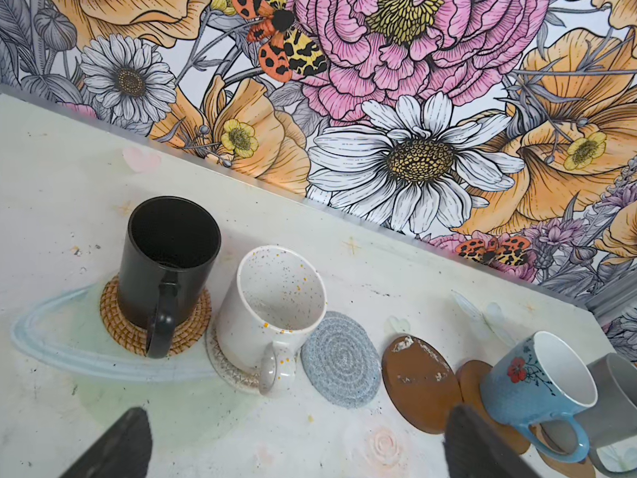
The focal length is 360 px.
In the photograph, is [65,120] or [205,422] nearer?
[205,422]

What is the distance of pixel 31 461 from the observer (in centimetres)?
26.5

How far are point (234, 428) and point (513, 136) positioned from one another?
54.1cm

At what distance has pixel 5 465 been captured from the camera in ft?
0.842

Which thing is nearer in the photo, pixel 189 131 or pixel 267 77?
pixel 267 77

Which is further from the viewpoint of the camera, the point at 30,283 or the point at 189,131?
the point at 189,131

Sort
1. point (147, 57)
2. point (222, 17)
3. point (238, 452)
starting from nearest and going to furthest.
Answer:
point (238, 452), point (222, 17), point (147, 57)

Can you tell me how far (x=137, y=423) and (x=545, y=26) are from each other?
1.919ft

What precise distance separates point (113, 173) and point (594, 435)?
67.4 centimetres

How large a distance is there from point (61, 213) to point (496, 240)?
0.712m

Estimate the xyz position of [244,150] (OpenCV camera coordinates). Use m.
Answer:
(-0.120, -0.135, 0.577)

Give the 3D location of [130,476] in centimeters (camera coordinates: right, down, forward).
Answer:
(-4.3, 5.1, 8.4)

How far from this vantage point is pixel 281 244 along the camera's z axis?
52.0 centimetres

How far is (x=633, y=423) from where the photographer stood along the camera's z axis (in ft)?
1.456

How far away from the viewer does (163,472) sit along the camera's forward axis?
29.8cm

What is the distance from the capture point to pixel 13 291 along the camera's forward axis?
324mm

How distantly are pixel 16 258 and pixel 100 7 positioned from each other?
0.307 m

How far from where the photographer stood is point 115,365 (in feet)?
1.075

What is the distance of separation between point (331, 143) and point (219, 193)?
187 mm

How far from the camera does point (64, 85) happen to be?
0.501 m

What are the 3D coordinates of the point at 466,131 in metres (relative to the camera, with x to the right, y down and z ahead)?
(0.224, -0.155, 0.564)

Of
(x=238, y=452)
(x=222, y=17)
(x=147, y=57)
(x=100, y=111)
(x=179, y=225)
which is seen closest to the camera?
(x=238, y=452)

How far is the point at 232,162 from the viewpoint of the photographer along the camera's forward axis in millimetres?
593
